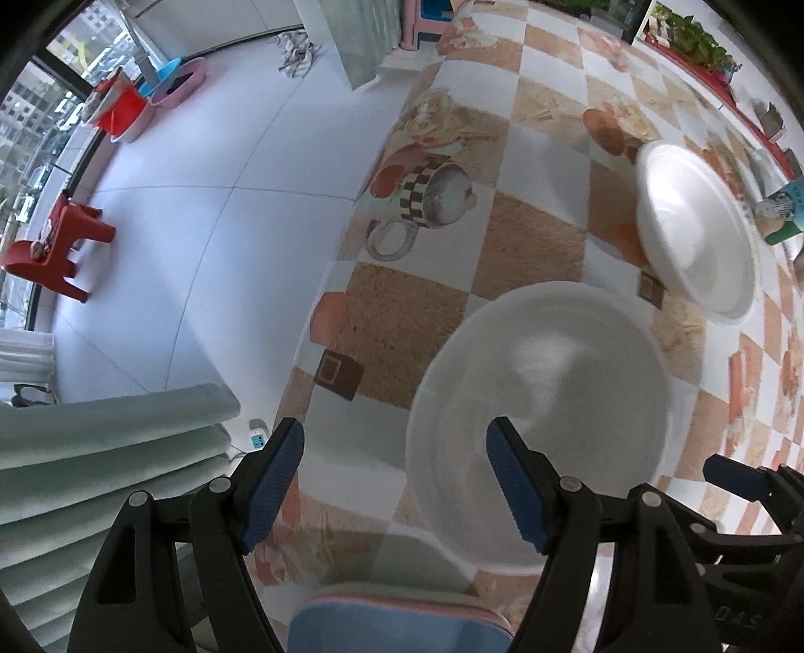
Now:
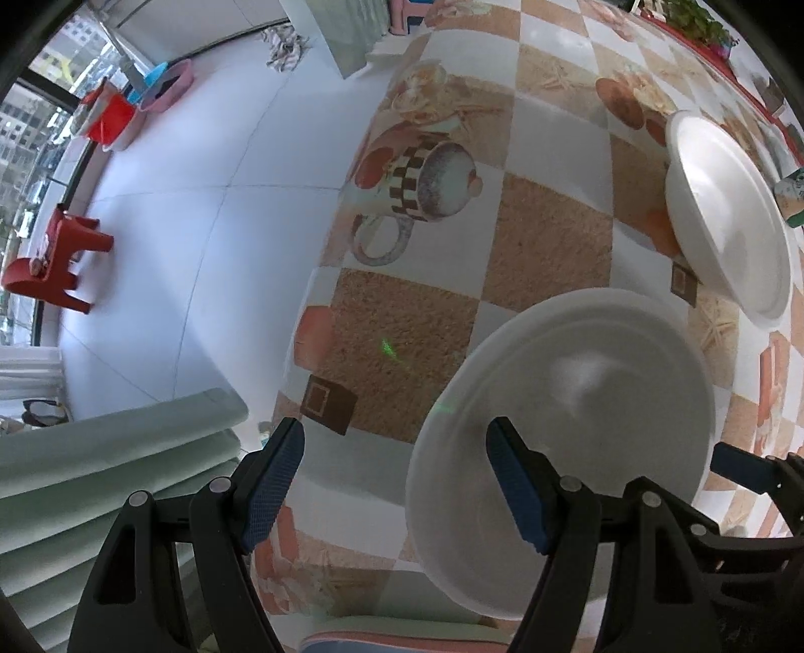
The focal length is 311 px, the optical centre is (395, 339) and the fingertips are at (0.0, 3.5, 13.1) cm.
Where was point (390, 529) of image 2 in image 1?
[386, 490]
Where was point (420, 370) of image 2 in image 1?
[418, 347]
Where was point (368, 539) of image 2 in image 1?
[365, 501]
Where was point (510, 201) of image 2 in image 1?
[498, 215]
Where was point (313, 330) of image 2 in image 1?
[329, 312]
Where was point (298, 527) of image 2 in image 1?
[302, 489]
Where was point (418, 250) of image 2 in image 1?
[420, 251]
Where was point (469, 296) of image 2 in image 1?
[460, 290]
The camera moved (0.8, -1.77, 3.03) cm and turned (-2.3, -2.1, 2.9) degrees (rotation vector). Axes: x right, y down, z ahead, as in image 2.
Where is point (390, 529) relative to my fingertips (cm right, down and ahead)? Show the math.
Match in image 1: (386, 490)
Lens distortion: too large to triangulate
Depth by eye ≈ 14.4 cm
Right of the camera ≈ -0.3 cm
Down from the camera ≈ 10.2 cm
From the fingertips = (right, down, depth) − fingertips = (-0.3, 10.2, 14.4) − (0.0, 3.5, 13.1) = (-0.3, 6.7, 1.3) cm
Is that point where the fingertips would close? no
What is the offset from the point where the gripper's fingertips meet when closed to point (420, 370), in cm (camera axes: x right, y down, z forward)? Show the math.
Match in image 1: (418, 347)
Lens distortion: small
Corrected for the turn = (418, 347) rotated by (2.3, 2.1, -2.9) degrees = (430, 333)
Disparity in y = 333 − 370 = -37 px
Pixels from centre = 333 − 339 = -6 px
Depth = (focal length × move down − pixels from centre × move ahead) / disparity = (311 × (-1.77) − (-6) × 3.03) / (-37) = (-550.47 − (-18.18)) / (-37) = -532.29 / (-37) = 14.4 cm
Right of the camera = (x − centre x) × depth / focal length = (420 − 395) × 14.4 / 311 = 1.2 cm
Down from the camera = (y − centre y) × depth / focal length = (370 − 339) × 14.4 / 311 = 1.4 cm
From the fingertips = (right, down, depth) − fingertips = (1.2, 1.4, 14.4) − (0.0, 3.5, 13.1) = (1.2, -2.1, 1.3) cm
Is that point where the fingertips would close? no
